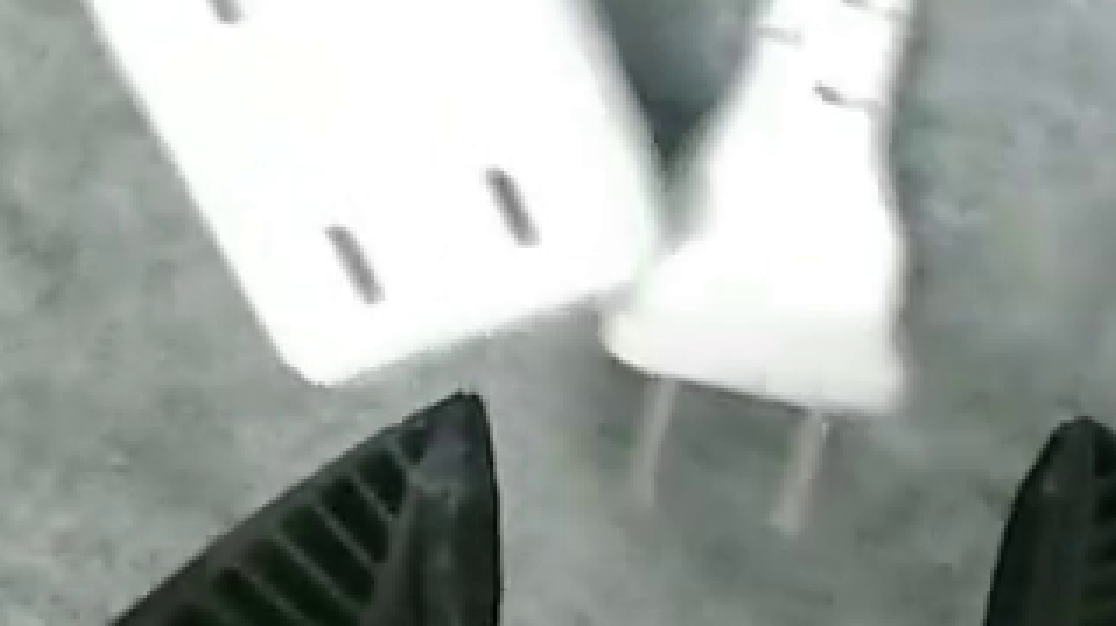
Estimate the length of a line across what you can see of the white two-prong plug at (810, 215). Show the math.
True span ≈ 2.1 cm
Edges: (687, 162), (905, 257)
Span in pixels = √((905 − 687)² + (257 − 162)²) = 238 px
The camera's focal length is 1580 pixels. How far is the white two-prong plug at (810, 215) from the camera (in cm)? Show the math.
Distance from the camera = focal length × true span ÷ span in pixels = 1580 × 2.1 ÷ 238 = 13.9 cm
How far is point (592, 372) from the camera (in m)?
0.15
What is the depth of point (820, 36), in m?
0.13
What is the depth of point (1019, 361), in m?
0.15
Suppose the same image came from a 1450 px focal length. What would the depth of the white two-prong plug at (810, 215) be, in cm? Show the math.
Distance from the camera = focal length × true span ÷ span in pixels = 1450 × 2.1 ÷ 238 = 12.8 cm
